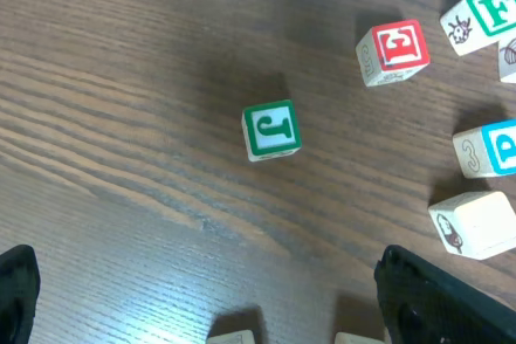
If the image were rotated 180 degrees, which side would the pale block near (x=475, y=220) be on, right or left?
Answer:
left
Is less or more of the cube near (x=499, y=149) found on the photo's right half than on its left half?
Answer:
more
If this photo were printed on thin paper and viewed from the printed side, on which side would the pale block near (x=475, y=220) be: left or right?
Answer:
right
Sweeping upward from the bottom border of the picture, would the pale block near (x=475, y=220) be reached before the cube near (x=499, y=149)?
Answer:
yes
